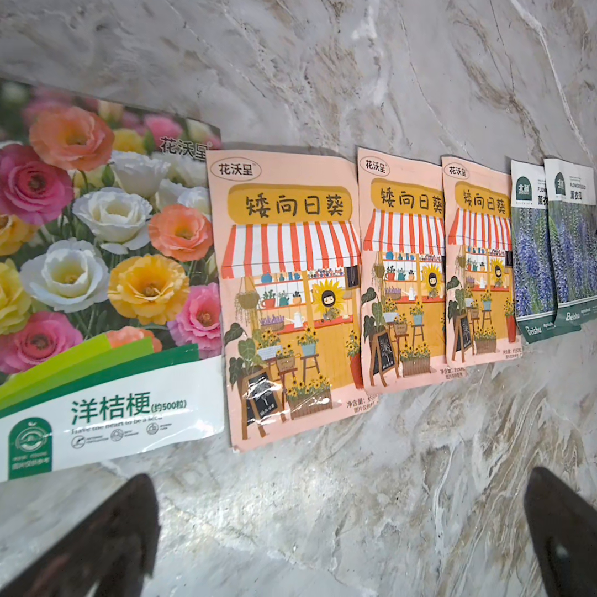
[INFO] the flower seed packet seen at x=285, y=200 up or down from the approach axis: up
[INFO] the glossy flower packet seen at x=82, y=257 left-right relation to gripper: left
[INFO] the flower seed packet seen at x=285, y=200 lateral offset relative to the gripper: left: 1.5 inches
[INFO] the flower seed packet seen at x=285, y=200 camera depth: 9.6 inches
